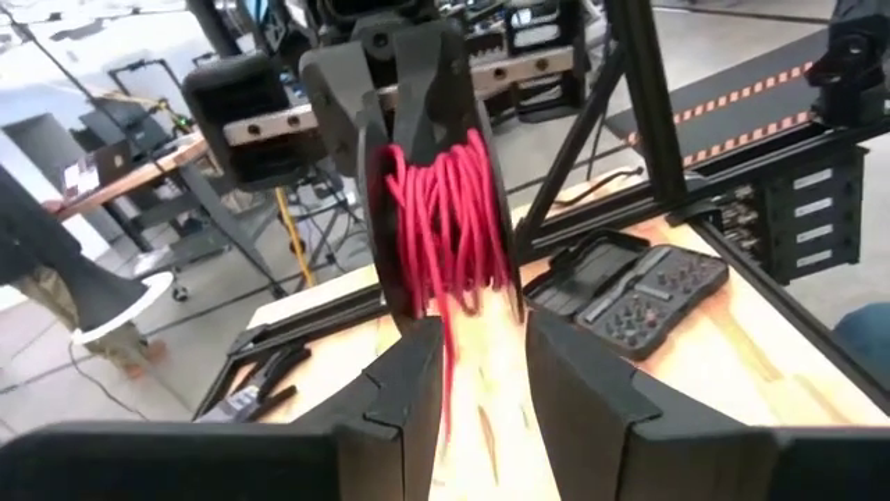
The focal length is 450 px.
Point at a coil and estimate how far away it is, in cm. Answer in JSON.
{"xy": [444, 228], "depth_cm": 13.0}
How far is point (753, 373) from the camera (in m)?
0.389
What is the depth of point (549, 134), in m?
3.441
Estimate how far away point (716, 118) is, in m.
2.447
